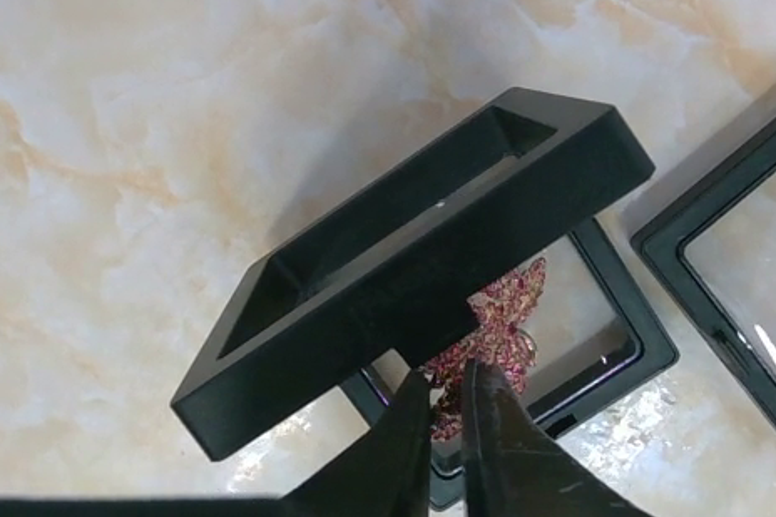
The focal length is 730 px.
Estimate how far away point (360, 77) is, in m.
0.161
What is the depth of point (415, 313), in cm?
9.3
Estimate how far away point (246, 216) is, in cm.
16.6
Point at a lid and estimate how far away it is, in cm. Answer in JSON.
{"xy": [413, 266], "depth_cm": 9.1}
